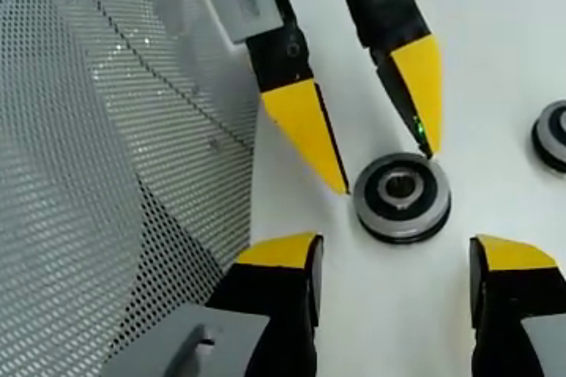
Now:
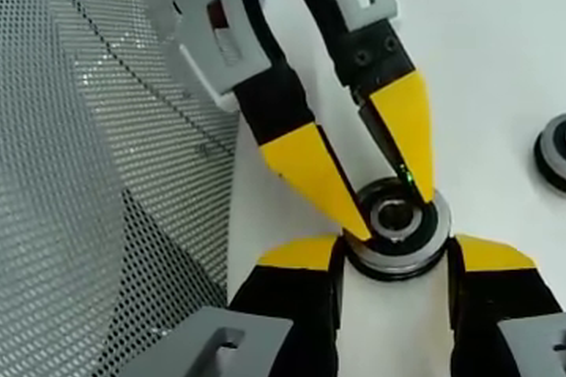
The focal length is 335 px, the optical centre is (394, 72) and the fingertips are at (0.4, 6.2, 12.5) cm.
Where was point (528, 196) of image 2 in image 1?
[525, 173]
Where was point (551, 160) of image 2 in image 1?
[546, 142]
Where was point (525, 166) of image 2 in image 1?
[523, 146]
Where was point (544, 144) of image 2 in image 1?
[540, 127]
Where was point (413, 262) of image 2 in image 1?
[416, 225]
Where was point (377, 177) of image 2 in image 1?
[388, 151]
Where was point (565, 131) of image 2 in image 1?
[559, 116]
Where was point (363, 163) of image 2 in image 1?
[372, 132]
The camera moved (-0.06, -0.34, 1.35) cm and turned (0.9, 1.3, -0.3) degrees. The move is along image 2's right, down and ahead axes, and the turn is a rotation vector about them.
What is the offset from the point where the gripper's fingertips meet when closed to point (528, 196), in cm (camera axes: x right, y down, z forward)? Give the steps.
Match in image 1: (525, 173)
Lens distortion: too large to triangulate
Estimated depth ≈ 13.9 cm
Right of the camera ≈ 6.2 cm
Down from the camera ≈ 5.8 cm
Offset = (right, down, depth) − fingertips = (6.2, 5.8, 13.9) − (0.4, 6.2, 12.5) = (5.8, -0.4, 1.4) cm
If I closed now, would that point be between the fingertips? no
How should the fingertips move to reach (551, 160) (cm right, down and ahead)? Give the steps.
Match in image 1: (546, 142)
Lens distortion: too large to triangulate
Estimated depth ≈ 13.5 cm
Right of the camera ≈ 7.0 cm
Down from the camera ≈ 3.9 cm
Offset = (right, down, depth) − fingertips = (7.0, 3.9, 13.5) − (0.4, 6.2, 12.5) = (6.6, -2.3, 1.0) cm
If I closed now, would that point be between the fingertips? no
